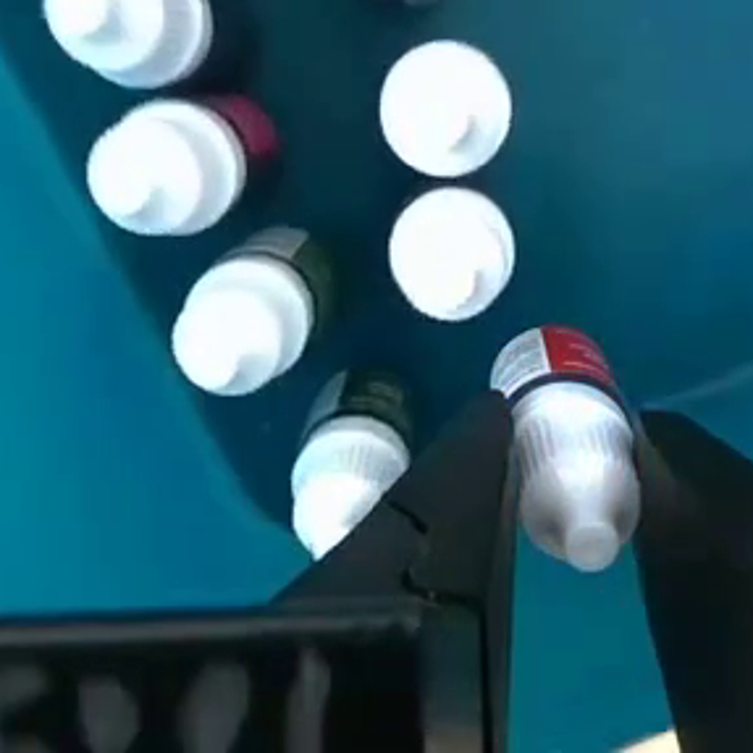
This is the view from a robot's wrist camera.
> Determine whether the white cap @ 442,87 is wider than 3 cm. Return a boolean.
False
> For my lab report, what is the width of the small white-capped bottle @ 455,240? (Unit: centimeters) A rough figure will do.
Around 2 cm.
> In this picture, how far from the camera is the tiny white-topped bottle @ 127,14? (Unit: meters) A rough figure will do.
Around 0.10 m.
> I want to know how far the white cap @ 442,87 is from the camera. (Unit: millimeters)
Around 111 mm.
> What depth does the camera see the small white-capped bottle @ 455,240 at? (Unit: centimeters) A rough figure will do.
Around 11 cm.
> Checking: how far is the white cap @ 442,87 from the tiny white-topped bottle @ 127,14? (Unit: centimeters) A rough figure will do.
Around 4 cm.
